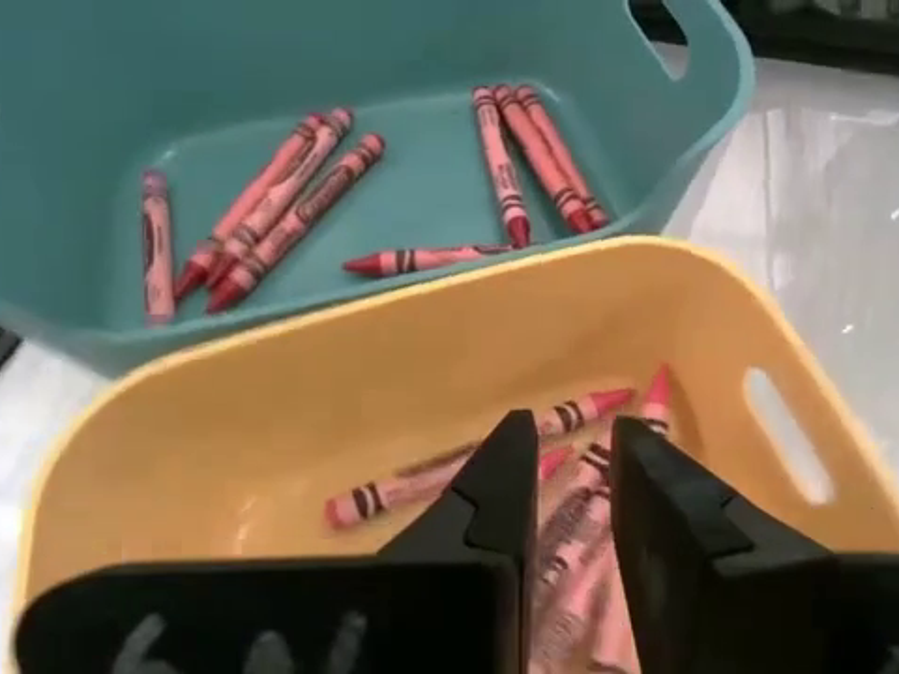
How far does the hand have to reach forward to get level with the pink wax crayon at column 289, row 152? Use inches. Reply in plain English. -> Moving straight along its axis, the tool tip reaches the level of the pink wax crayon at column 289, row 152 after 5.4 in.
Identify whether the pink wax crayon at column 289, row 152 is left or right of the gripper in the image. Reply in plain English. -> For alignment with the pink wax crayon at column 289, row 152, the direction of travel is left.
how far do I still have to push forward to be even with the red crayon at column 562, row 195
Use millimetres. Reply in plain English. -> Moving straight along its axis, the tool tip reaches the level of the red crayon at column 562, row 195 after 124 mm.
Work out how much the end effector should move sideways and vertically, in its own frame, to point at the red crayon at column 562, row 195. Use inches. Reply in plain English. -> To line the gripper up with the red crayon at column 562, row 195 in its own frame, it should move 0.2 in to the right and 1.1 in up.
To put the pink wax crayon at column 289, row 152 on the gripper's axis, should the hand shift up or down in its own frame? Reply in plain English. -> In gripper coordinates, pointing straight at the pink wax crayon at column 289, row 152 requires the gripper to move up.
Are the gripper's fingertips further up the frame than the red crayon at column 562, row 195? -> No.
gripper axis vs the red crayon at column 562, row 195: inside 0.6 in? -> no
